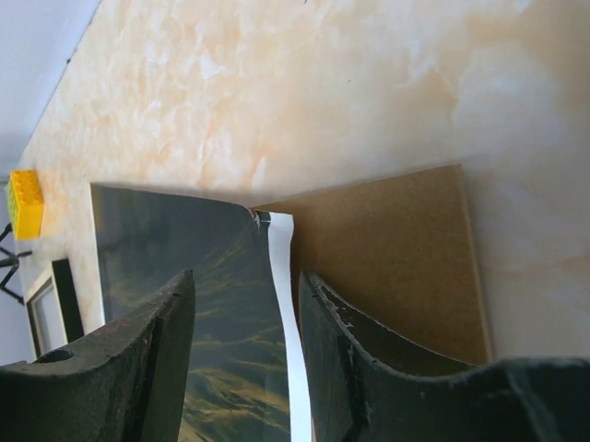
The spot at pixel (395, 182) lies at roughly 12cm from the camera.
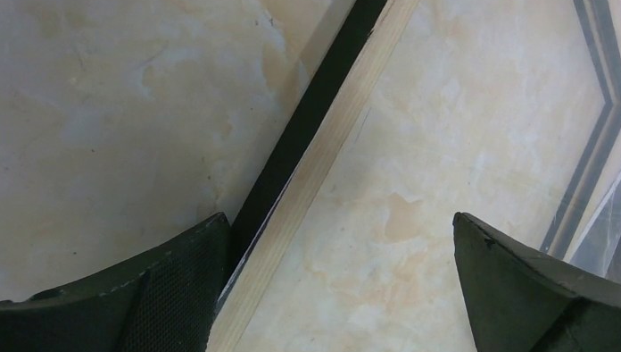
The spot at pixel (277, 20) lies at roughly 15cm from the camera.
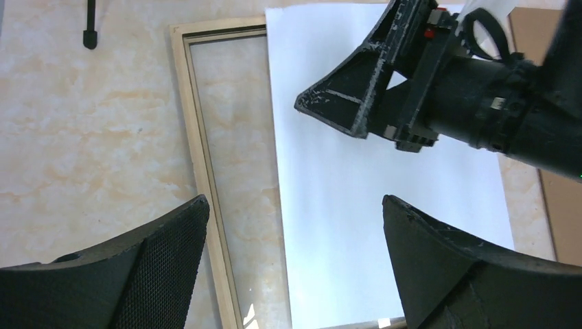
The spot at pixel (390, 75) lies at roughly 20cm from the camera.
